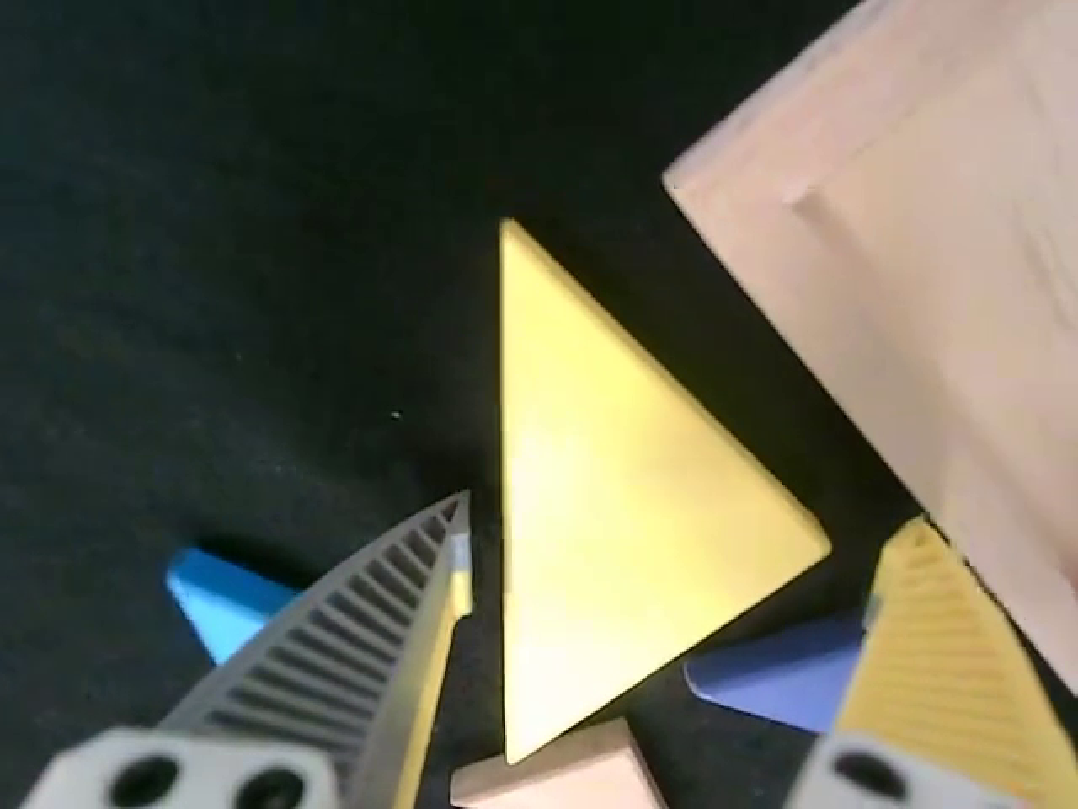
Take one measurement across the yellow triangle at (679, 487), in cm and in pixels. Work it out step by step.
True size ≈ 4.0 cm
Edge pixels: (503, 490), (782, 486)
Size in pixels = sqrt((782 - 503)^2 + (490 - 486)^2) = 279 px
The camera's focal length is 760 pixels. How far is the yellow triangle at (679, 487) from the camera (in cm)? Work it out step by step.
Distance from the camera = focal length * true size / size in pixels = 760 * 4.0 / 279 = 10.9 cm
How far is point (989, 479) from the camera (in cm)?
11.2
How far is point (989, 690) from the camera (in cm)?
8.5
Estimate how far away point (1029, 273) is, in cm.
9.7
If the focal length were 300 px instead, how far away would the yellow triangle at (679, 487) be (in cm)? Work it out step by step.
Distance from the camera = focal length * true size / size in pixels = 300 * 4.0 / 279 = 4.3 cm
